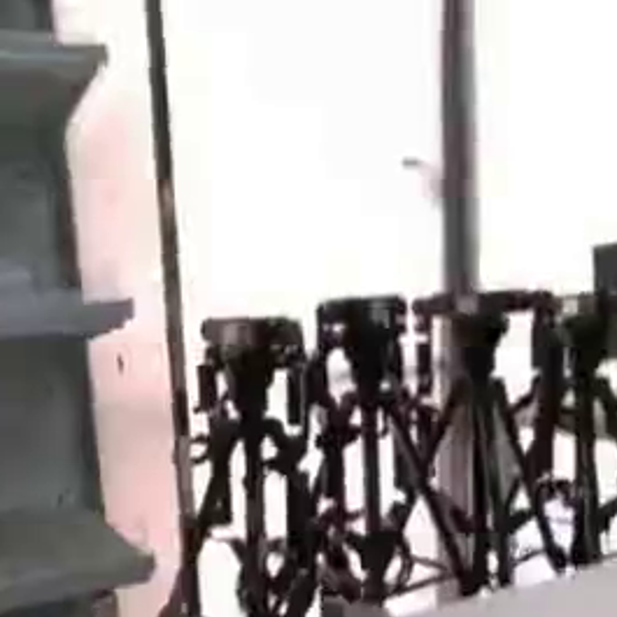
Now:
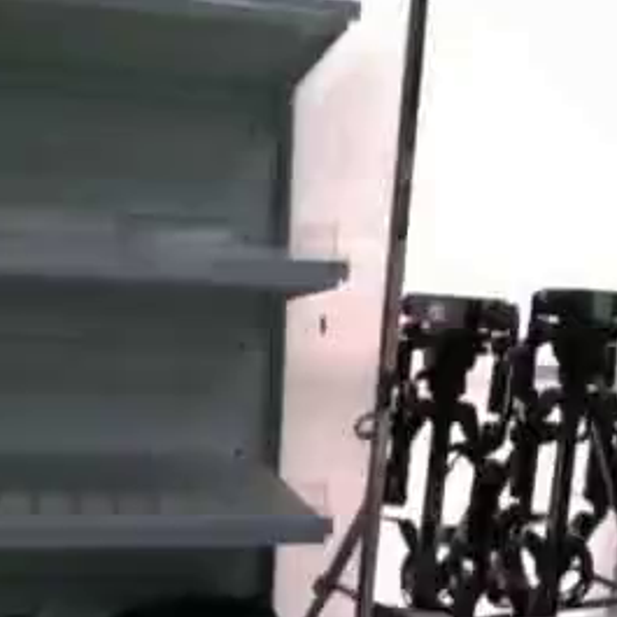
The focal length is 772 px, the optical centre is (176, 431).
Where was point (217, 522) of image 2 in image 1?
[39, 580]
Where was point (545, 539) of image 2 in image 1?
[364, 533]
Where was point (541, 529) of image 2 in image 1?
[359, 525]
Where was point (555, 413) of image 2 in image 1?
[355, 413]
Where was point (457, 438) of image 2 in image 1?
[268, 453]
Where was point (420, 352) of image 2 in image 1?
[222, 375]
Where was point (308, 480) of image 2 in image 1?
[128, 519]
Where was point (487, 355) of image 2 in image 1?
[282, 369]
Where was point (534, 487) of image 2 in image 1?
[345, 487]
